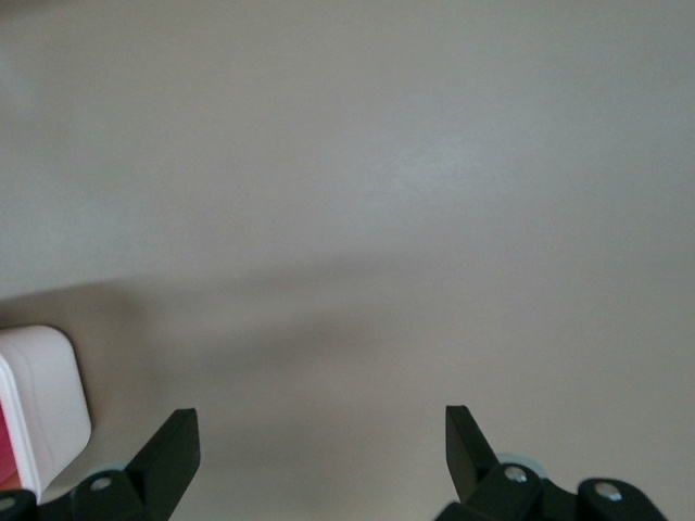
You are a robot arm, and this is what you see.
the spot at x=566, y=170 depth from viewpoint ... 531 millimeters.
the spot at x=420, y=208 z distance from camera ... 547 millimeters.
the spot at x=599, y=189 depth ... 532 millimeters.
